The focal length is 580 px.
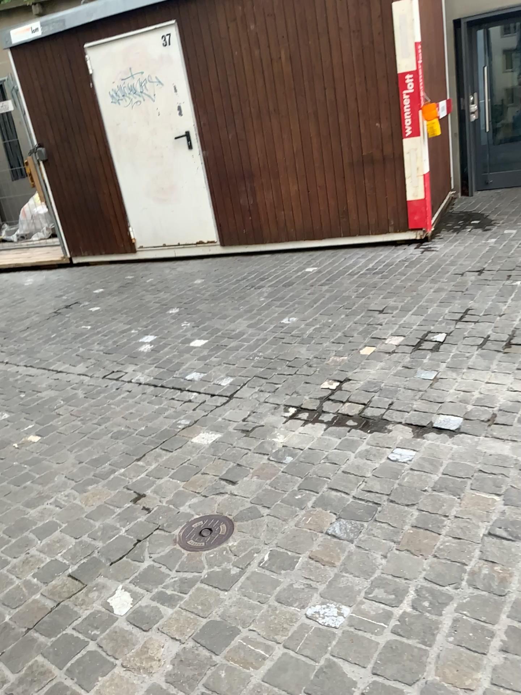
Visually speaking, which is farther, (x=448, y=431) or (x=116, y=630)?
(x=448, y=431)

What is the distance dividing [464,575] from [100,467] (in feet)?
4.99

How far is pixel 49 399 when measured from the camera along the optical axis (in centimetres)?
330

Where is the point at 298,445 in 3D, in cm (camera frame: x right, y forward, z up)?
(16, 240, -44)

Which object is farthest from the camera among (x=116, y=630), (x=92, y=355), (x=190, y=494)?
(x=92, y=355)

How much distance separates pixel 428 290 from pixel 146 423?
7.14 ft

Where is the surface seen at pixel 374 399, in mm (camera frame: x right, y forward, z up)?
(534, 2686, -274)

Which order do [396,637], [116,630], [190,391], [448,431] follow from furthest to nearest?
[190,391], [448,431], [116,630], [396,637]

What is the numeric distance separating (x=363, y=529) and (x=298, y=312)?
235cm

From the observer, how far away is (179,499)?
213 cm

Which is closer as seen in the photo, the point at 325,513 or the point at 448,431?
the point at 325,513

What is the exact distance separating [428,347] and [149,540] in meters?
1.85

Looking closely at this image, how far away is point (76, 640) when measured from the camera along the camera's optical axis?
5.06ft

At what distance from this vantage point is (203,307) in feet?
14.8

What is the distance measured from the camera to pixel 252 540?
1835 millimetres

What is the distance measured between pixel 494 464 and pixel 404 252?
123 inches

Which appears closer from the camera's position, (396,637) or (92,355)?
(396,637)

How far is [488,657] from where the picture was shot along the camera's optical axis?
4.31ft

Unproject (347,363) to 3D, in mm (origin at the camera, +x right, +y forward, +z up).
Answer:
(472, 3104, -128)

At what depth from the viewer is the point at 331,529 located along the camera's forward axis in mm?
1833

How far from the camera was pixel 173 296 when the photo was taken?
16.1ft

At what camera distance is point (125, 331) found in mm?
4273

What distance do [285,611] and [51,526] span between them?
3.25 feet
